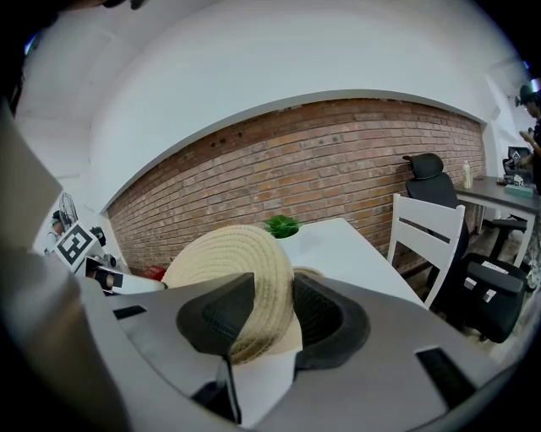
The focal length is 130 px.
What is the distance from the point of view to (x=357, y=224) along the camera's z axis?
2.368ft

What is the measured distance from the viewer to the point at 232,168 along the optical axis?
0.759m

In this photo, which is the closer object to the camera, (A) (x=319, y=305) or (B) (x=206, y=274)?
(A) (x=319, y=305)

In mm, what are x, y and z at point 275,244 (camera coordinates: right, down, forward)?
(3, 31, 124)

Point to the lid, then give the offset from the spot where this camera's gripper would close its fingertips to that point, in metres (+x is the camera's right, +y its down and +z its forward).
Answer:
(225,261), offset (-0.046, 0.002, 0.030)

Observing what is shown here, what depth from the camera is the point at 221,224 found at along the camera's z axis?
862 mm

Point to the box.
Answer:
(311, 273)

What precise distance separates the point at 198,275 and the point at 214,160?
80.3 cm

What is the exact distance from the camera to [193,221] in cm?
89.7

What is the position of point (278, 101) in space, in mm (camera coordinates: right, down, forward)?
(33, -563, 523)

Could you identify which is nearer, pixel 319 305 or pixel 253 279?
pixel 319 305

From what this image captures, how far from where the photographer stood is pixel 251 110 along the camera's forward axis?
21.80 inches

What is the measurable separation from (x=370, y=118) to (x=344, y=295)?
97.8cm

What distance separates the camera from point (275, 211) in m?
0.781

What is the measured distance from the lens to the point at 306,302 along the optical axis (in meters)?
0.086

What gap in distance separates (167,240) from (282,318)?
4.457 feet

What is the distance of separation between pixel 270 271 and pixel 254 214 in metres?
0.704

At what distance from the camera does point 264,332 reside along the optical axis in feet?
0.307

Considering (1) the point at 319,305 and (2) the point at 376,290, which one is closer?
(1) the point at 319,305
